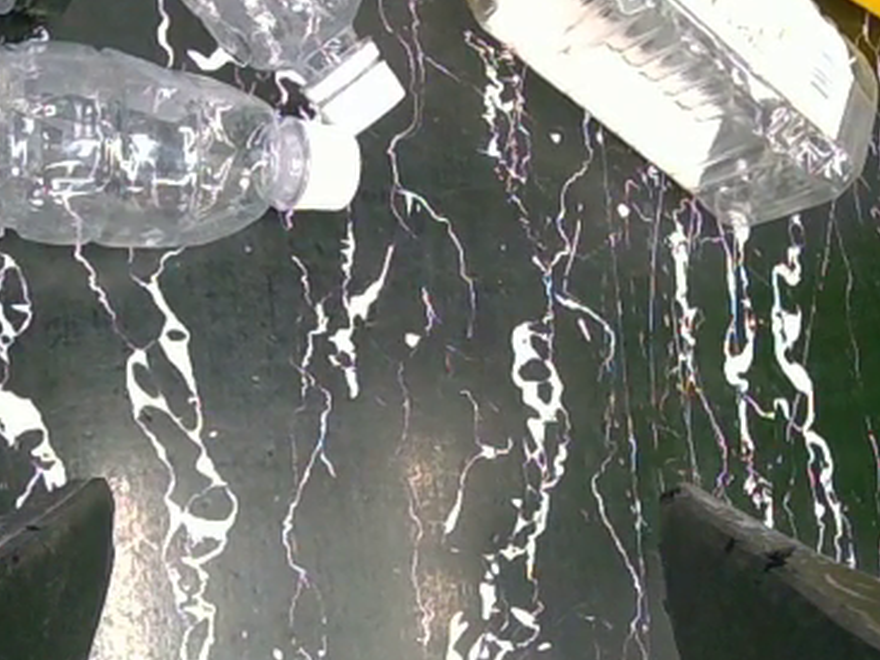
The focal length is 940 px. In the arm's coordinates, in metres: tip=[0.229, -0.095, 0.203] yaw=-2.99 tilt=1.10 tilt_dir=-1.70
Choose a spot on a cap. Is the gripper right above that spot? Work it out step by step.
Cap: at (358, 90)
Going straight down, the gripper lands at: (112, 514)
Offset right in the image ≈ 0.066 m
Offset up in the image ≈ 0.150 m
Image right, in the arm's axes = (cos(yaw), sin(yaw)) = (cos(-2.99), sin(-2.99)) = (-0.989, -0.151)
Image up, in the arm's axes = (-sin(yaw), cos(yaw)) = (0.151, -0.989)
Move = offset right × image right + offset up × image up = 0.066 × (-0.989, -0.151) + 0.150 × (0.151, -0.989) = (-0.043, -0.158) m
Goal = tip + move = (0.229, -0.095) + (-0.043, -0.158) = (0.186, -0.253) m
Length of the move = √((-0.043)² + (-0.158)²) = 0.164 m
Lined up (within 0.02 m)? 0.164 ≥ 0.02, so no
